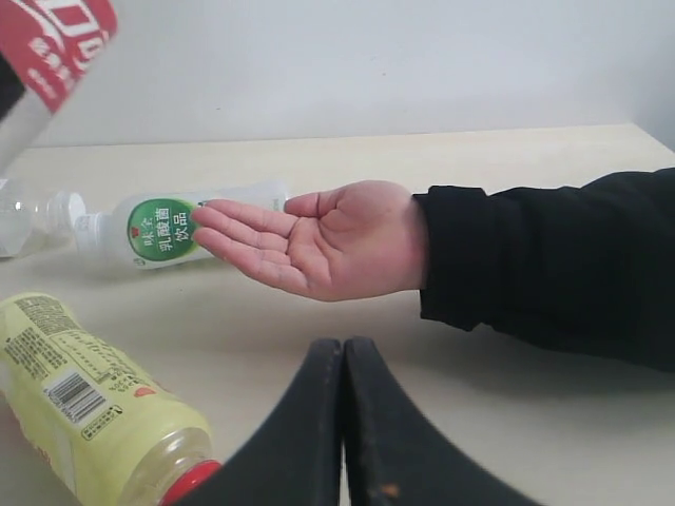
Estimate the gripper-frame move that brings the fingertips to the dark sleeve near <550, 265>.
0.115 meters to the right, 0.041 meters down, 0.155 meters forward

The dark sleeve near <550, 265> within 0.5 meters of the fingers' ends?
yes

